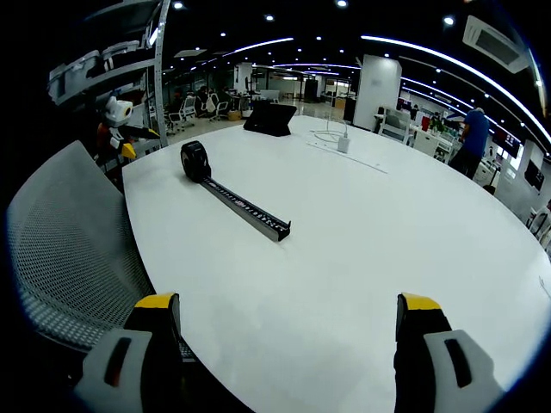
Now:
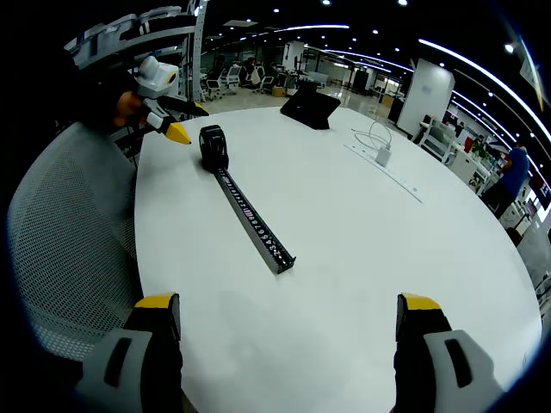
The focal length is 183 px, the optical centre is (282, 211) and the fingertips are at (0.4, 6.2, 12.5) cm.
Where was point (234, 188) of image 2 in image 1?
[221, 188]
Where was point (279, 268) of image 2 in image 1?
[277, 236]
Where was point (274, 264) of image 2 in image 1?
[272, 234]
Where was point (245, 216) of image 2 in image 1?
[237, 206]
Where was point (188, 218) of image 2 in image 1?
[186, 220]
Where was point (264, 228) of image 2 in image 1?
[257, 210]
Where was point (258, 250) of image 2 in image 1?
[256, 228]
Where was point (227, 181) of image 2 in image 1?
[214, 185]
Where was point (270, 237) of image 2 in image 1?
[264, 215]
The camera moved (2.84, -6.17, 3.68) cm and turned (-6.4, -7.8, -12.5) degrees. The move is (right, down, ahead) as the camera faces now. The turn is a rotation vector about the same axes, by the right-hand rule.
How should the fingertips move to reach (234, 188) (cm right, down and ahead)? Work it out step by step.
In image 1: (221, 188)
Lens distortion: small
Without the rotation = (221, 188) rotated by (6.4, 7.8, 12.5) degrees = (255, 158)
Parallax in y = 158 - 188 = -30 px
Pixels from centre = 158 - 211 = -53 px
Depth = (focal length * move down - pixels from centre * move ahead) / parallax = (183 * (-6.17) - (-53) * 3.68) / (-30) = (-1129.11 - (-195.04)) / (-30) = -934.07 / (-30) = 31.1 cm
Right of the camera: about -8.4 cm
Down from the camera: about -4.1 cm
Offset = (right, down, depth) - fingertips = (-8.4, -4.1, 31.1) - (0.4, 6.2, 12.5) = (-8.8, -10.3, 18.6) cm
Between the fingers? no
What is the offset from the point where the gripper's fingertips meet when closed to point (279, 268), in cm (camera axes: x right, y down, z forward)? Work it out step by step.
In image 1: (277, 236)
Lens distortion: small
Without the rotation = (277, 236) rotated by (6.4, 7.8, 12.5) degrees = (299, 217)
Parallax in y = 217 - 268 = -51 px
Pixels from centre = 217 - 211 = 6 px
Depth = (focal length * move down - pixels from centre * move ahead) / parallax = (183 * (-6.17) - 6 * 3.68) / (-51) = (-1129.11 - 22.08) / (-51) = -1151.19 / (-51) = 22.6 cm
Right of the camera: about -0.5 cm
Down from the camera: about 7.3 cm
Offset = (right, down, depth) - fingertips = (-0.5, 7.3, 22.6) - (0.4, 6.2, 12.5) = (-0.9, 1.1, 10.1) cm
Between the fingers? no
